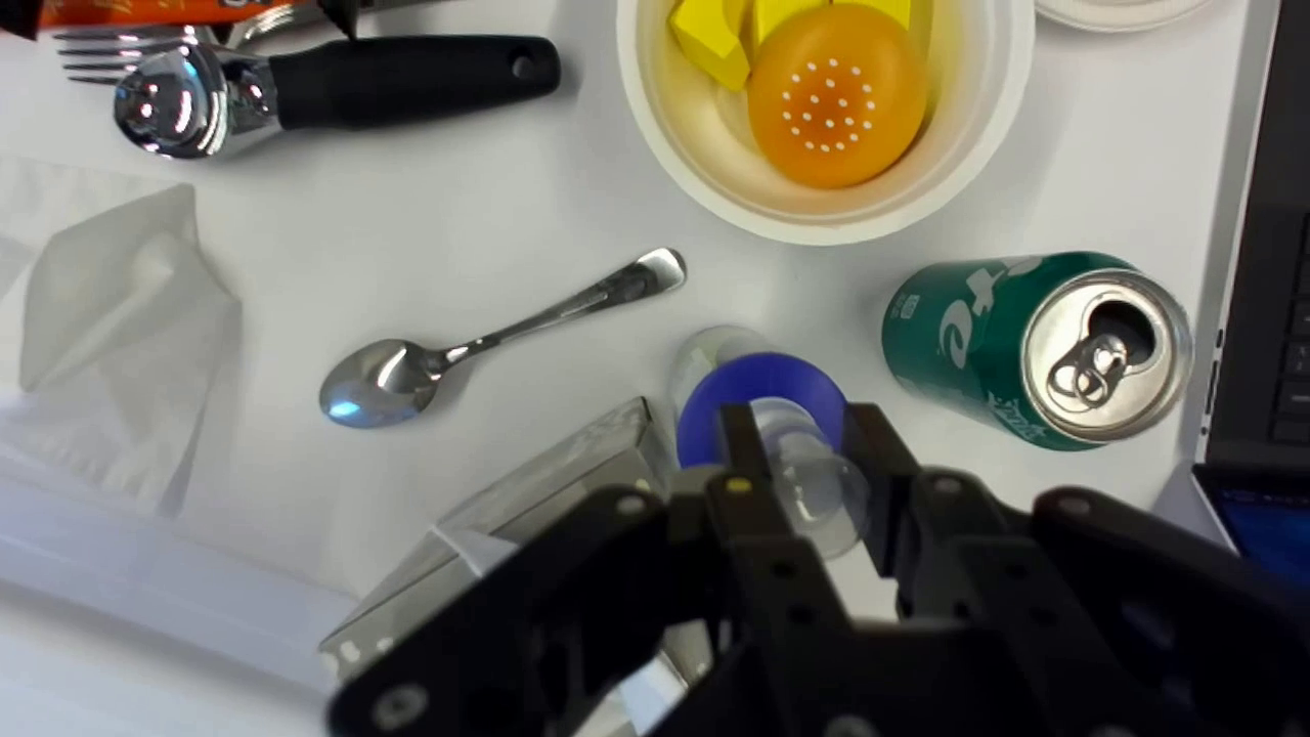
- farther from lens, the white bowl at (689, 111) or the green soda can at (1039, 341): the white bowl
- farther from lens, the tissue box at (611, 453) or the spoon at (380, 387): the spoon
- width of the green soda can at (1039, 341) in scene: 6 centimeters
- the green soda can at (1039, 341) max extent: 12 centimeters
